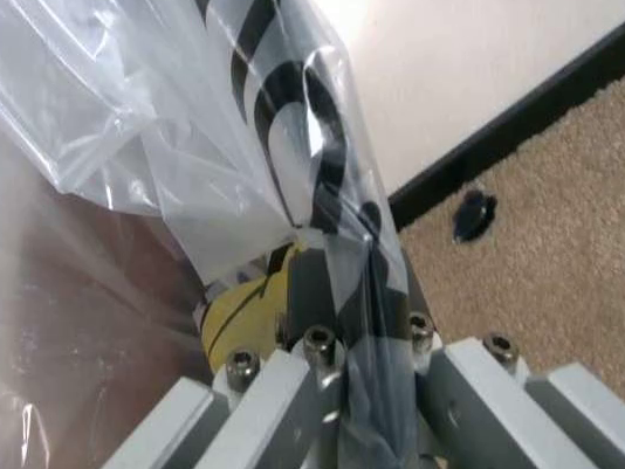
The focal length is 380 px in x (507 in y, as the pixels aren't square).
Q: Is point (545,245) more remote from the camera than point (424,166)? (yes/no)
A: No
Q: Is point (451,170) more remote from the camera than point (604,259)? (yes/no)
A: Yes
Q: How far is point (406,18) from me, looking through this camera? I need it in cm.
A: Around 37.3 centimeters
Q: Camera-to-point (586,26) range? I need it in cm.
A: Around 40.4 centimeters
